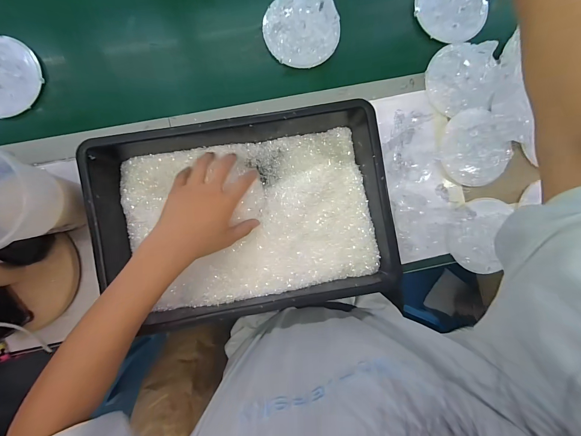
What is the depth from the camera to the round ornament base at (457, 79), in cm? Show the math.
Edge pixels: (450, 44), (450, 118)
Actual size across the view ≈ 12.8 cm
Size in pixels = 118 − 44 = 74 px
Focal length ≈ 270 px
Distance = focal length × actual size ÷ size in pixels = 270 × 12.8 ÷ 74 = 46.7 cm
